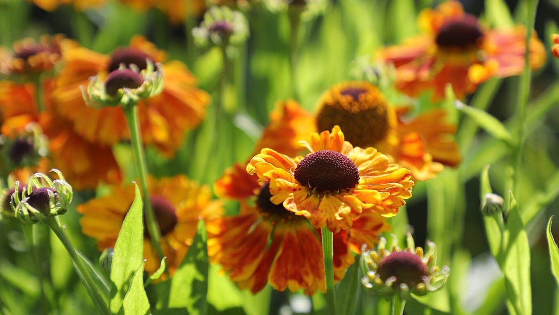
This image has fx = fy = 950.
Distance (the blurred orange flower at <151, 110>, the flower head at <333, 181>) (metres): 0.139
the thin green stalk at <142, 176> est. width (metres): 0.003
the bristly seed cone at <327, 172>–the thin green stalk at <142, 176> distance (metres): 0.068
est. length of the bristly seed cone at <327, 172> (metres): 0.018
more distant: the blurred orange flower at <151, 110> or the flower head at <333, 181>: blurred orange flower
